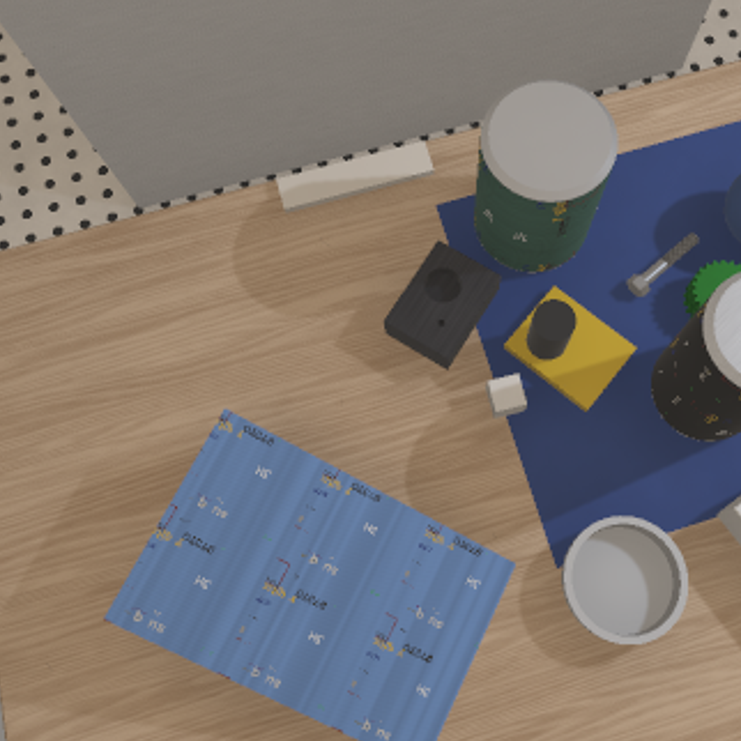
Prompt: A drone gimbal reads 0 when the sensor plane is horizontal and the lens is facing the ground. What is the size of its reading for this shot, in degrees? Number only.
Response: 16

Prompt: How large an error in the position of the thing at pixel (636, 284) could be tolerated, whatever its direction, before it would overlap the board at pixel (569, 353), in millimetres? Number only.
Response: 29

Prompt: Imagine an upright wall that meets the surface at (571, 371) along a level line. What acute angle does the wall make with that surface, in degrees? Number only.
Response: 90

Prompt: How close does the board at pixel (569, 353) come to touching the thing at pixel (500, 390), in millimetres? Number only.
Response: 12

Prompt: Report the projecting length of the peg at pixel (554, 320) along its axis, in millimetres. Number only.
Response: 40

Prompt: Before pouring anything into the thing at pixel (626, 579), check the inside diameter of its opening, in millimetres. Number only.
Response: 60

